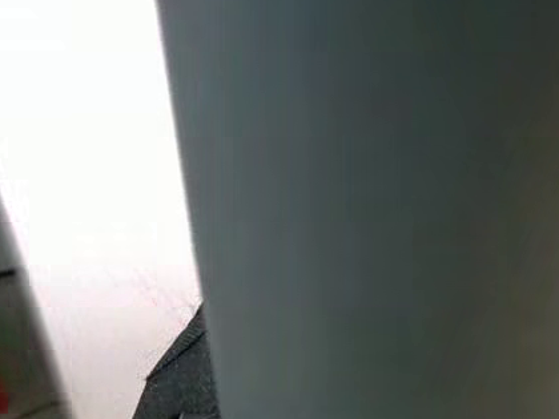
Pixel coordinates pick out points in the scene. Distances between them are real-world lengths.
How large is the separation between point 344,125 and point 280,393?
3.1cm

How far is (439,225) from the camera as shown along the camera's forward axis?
0.162 feet

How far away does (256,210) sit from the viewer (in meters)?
0.055

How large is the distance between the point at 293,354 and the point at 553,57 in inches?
1.53

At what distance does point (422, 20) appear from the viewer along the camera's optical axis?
1.76 inches

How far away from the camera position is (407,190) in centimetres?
4.9

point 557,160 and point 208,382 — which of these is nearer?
point 557,160

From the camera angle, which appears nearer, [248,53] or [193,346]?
[248,53]

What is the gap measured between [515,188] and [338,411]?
0.031m

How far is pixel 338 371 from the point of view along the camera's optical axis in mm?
57

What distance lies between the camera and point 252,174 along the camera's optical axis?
54mm

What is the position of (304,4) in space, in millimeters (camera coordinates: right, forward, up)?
(2, 47, 18)

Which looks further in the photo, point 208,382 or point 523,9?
point 208,382

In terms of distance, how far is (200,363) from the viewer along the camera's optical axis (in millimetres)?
76

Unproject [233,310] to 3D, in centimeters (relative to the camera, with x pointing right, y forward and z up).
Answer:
(-0.5, 6.1, -1.1)

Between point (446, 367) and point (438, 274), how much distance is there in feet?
0.035

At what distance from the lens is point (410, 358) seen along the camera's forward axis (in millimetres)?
54

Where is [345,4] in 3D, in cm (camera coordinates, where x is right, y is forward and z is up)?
(0.6, 4.6, 1.8)

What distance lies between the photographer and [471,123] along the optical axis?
0.046m
